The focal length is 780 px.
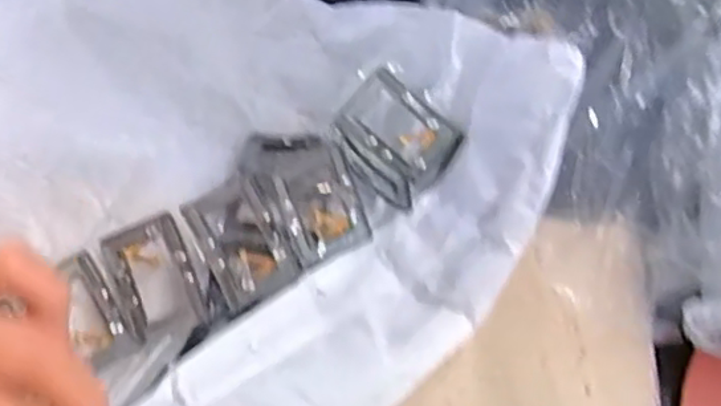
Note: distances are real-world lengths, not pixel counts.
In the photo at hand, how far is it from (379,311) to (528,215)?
0.201 feet

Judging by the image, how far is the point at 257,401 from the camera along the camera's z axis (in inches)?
10.07

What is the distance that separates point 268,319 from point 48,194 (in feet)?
0.318

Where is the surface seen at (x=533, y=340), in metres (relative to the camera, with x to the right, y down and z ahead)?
(0.064, 0.051, 0.294)

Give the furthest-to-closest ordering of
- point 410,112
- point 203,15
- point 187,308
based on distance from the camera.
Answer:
point 203,15 > point 410,112 > point 187,308

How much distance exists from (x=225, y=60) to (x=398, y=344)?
6.13 inches

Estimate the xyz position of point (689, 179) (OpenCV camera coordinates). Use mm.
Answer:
(124, -9, 300)

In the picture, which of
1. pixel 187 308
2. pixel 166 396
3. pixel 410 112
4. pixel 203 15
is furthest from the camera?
pixel 203 15

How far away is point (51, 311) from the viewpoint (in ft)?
0.733

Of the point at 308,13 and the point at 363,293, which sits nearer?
the point at 363,293

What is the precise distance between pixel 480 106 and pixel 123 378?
0.165 meters

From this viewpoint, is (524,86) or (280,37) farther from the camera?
(280,37)

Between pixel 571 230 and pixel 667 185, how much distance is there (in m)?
0.039

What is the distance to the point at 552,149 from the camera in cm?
27.0

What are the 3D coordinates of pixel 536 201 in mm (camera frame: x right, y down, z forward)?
(61, -1, 273)

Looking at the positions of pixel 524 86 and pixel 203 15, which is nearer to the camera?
pixel 524 86

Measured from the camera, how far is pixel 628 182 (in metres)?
0.307

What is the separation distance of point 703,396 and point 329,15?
0.740ft

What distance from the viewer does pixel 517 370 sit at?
28.9 centimetres

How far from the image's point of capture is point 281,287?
27.7cm

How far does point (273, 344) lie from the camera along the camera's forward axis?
26.7cm

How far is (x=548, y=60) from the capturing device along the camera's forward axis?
0.266m

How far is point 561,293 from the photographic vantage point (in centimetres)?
30.2
